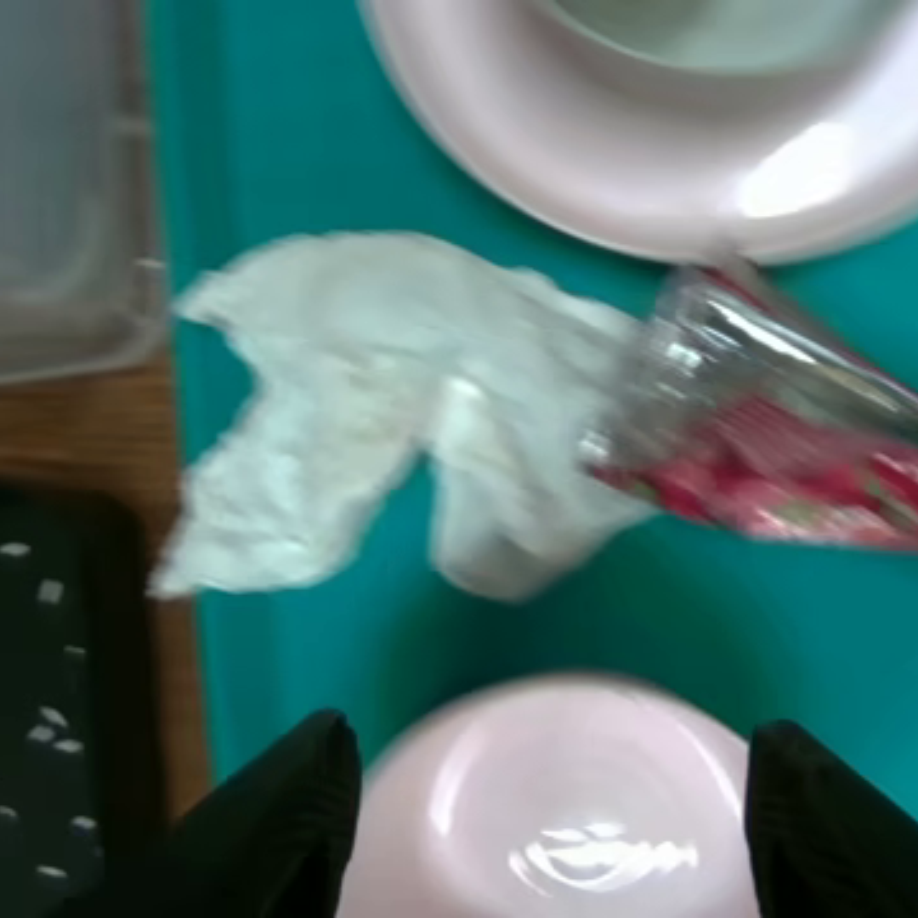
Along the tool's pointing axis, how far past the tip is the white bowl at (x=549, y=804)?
9.8 centimeters forward.
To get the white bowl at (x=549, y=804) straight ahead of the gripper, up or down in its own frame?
Down.
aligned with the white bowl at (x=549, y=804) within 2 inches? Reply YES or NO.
NO
